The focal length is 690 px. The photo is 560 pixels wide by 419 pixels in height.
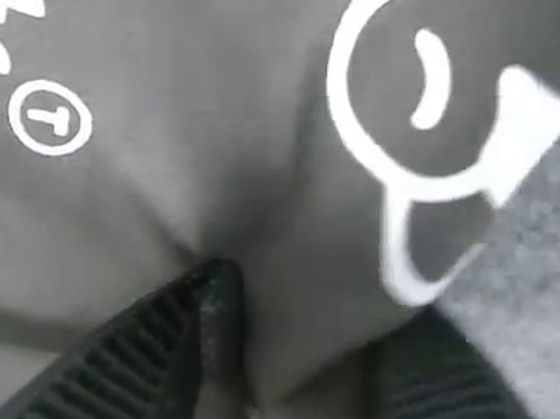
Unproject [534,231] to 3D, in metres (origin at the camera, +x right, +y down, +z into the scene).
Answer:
(0.042, 0.004, 0.114)

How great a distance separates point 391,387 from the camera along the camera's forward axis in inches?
3.87

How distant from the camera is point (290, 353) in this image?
0.389 ft

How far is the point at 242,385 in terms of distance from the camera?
126mm

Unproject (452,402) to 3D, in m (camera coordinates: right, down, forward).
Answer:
(0.023, 0.026, 0.096)

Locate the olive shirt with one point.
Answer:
(131, 108)

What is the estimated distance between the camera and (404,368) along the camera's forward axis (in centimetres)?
10.2

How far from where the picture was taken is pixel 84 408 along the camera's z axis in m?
0.094

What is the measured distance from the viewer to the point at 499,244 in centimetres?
11.4

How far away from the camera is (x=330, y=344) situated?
0.117m

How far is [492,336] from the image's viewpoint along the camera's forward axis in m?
0.120
